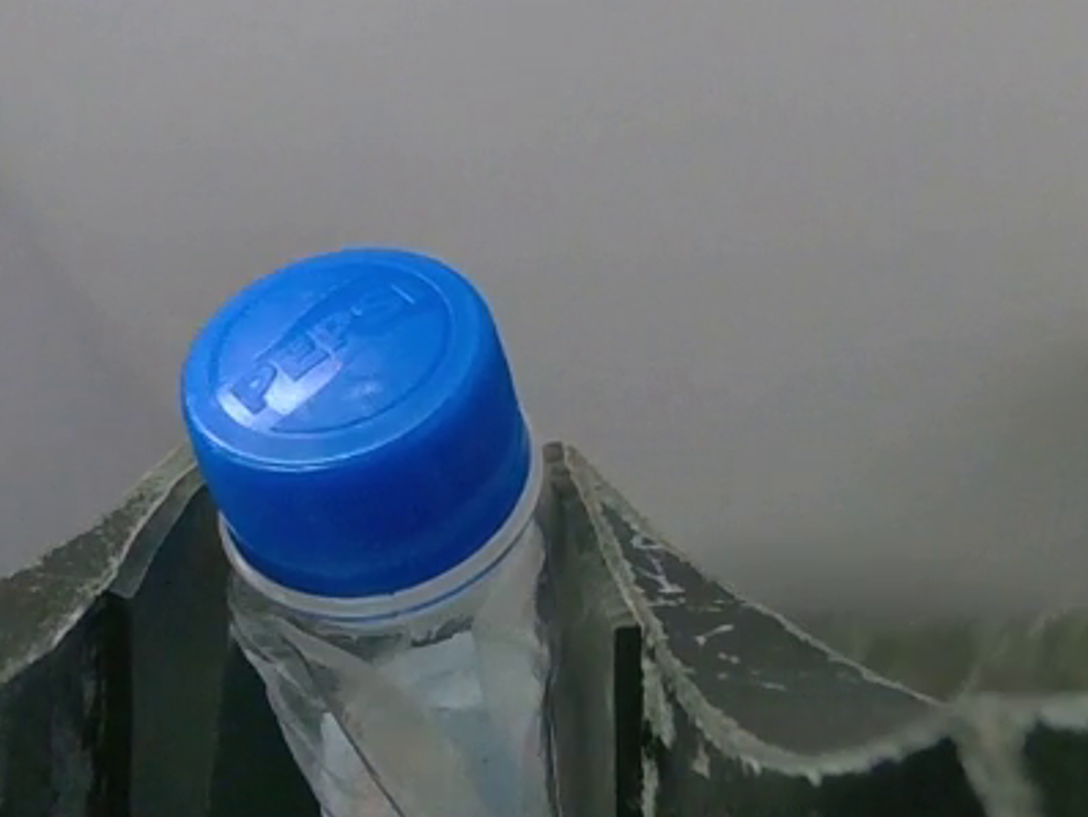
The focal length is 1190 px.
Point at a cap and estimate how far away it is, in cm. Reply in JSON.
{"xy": [357, 426], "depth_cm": 10.3}
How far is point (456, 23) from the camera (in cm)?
51.3
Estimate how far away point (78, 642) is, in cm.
8.3
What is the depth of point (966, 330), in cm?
57.0
